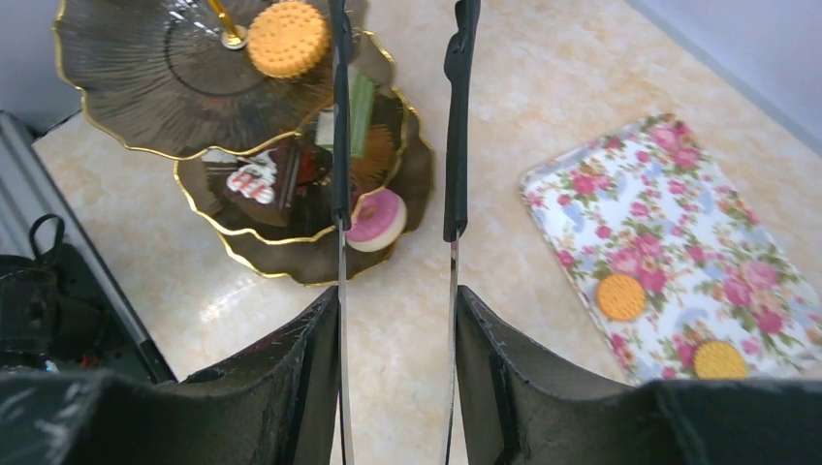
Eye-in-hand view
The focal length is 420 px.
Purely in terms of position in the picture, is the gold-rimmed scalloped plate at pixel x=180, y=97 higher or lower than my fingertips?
higher
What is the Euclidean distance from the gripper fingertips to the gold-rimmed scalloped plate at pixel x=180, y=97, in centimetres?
18.8 centimetres
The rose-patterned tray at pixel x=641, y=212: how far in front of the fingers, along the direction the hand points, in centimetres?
23.3 centimetres
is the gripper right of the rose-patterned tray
no
